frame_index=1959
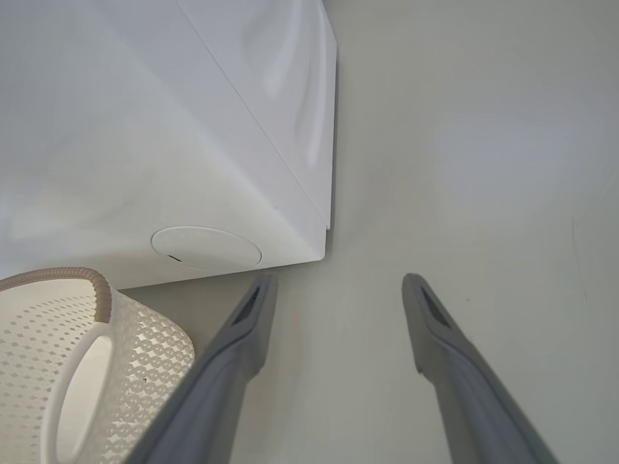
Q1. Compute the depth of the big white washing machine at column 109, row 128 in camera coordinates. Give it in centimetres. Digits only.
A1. 18.9

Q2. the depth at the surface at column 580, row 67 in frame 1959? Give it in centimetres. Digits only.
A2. 33.6

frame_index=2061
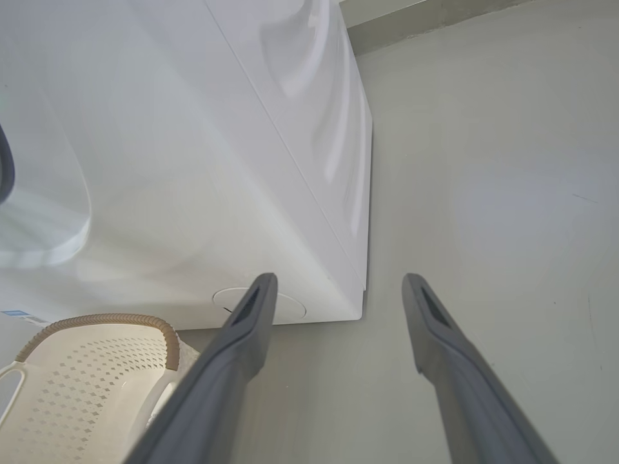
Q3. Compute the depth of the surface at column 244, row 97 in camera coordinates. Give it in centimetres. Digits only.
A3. 19.8

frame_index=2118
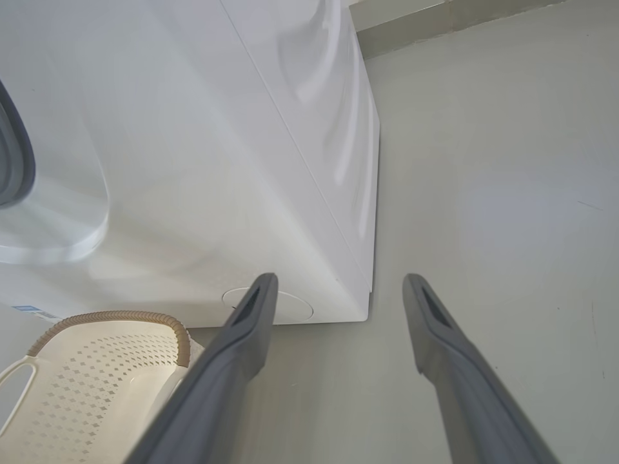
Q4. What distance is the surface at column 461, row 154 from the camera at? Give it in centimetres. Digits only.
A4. 49.8

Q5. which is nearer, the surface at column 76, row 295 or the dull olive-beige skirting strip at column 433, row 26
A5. surface at column 76, row 295

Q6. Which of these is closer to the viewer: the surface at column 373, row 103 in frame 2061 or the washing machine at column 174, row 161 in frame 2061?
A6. washing machine at column 174, row 161 in frame 2061

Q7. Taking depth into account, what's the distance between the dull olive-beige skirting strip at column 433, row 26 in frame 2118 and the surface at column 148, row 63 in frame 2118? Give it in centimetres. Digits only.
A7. 80.6

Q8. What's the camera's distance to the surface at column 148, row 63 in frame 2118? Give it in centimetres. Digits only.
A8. 15.2

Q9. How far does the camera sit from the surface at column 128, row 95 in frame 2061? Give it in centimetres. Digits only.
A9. 16.1

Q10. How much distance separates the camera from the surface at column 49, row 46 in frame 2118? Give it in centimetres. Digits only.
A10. 15.0

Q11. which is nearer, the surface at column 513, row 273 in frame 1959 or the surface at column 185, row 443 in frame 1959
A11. surface at column 185, row 443 in frame 1959

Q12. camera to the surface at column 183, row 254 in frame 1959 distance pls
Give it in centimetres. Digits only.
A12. 34.3

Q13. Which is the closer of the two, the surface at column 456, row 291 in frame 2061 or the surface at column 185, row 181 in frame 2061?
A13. surface at column 185, row 181 in frame 2061

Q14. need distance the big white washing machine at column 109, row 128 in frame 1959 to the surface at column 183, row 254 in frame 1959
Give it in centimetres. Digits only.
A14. 17.6

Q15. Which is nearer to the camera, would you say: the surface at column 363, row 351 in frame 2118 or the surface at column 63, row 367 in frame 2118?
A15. surface at column 363, row 351 in frame 2118

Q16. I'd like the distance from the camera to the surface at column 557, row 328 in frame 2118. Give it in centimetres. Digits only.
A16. 30.7

